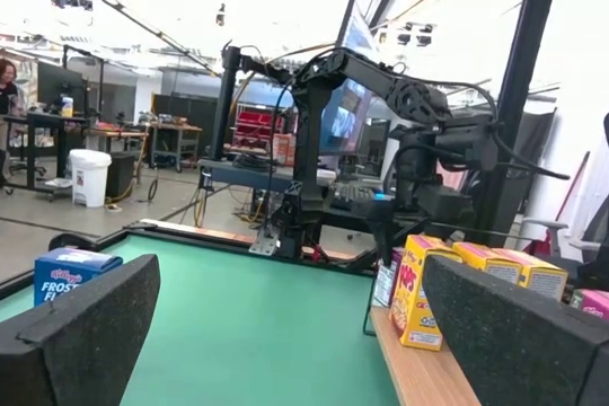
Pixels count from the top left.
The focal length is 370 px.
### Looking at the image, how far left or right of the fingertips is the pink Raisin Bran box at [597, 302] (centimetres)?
right 27.8

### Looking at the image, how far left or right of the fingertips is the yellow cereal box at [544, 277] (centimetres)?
right 30.9

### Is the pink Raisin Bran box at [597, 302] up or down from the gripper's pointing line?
down

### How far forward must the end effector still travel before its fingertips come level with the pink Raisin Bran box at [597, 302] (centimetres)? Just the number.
16.8

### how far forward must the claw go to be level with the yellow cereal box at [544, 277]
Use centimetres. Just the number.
26.0

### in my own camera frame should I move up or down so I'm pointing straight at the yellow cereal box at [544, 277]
down

